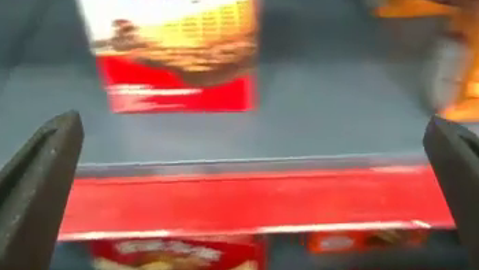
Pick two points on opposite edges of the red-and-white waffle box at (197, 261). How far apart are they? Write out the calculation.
True span ≈ 27.1 cm
Endpoints: (93, 261), (264, 261)
Apparent span = 264 - 93 = 171 px
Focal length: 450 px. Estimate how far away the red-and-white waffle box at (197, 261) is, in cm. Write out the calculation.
Depth = focal length × true span / apparent span = 450 × 27.1 / 171 = 71.3 cm
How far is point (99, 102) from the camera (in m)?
0.354
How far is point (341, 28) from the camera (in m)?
0.423
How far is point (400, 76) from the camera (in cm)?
37.0
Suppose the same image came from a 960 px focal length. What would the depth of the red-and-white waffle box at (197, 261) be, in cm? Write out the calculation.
Depth = focal length × true span / apparent span = 960 × 27.1 / 171 = 152.1 cm
